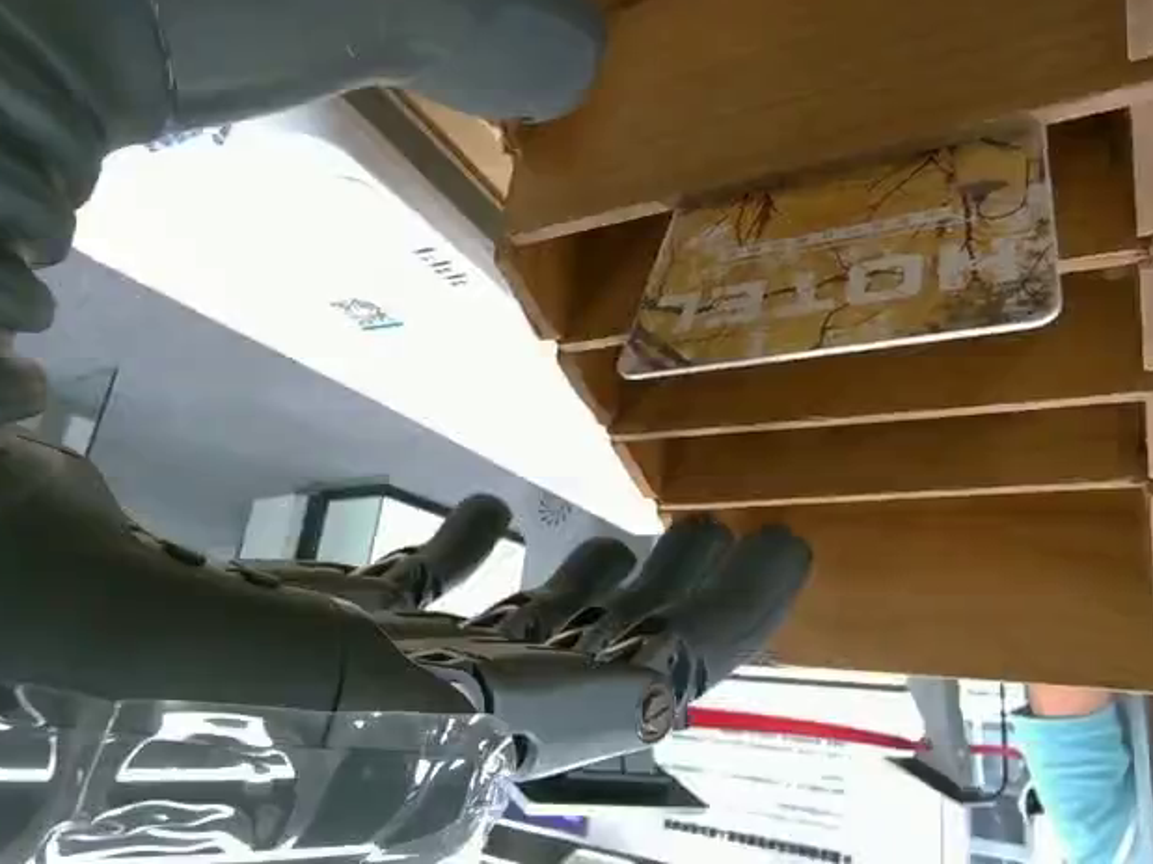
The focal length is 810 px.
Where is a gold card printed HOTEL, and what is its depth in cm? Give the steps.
Position in the image: (846, 254)
Endpoints: (649, 276), (1054, 222)
Size in the image = sqrt((1054 - 649)^2 + (276 - 222)^2) = 409 px
True size ≈ 5.4 cm
Depth = focal length * true size / size in the image = 810 * 5.4 / 409 = 10.7 cm
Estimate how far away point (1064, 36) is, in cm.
10.5
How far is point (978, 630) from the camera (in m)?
0.20
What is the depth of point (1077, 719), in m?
0.78
